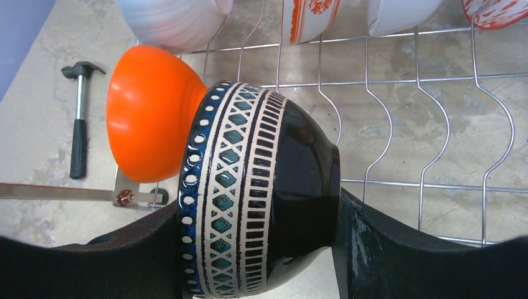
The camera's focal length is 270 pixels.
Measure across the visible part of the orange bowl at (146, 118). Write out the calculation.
Actual span: about 9.5 cm
Opposite edges: (127, 175), (169, 53)
Span in pixels = sqrt((169 - 127)^2 + (175 - 53)^2) = 129 px
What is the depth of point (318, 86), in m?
0.279
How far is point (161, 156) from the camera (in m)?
0.187
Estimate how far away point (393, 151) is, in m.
0.249
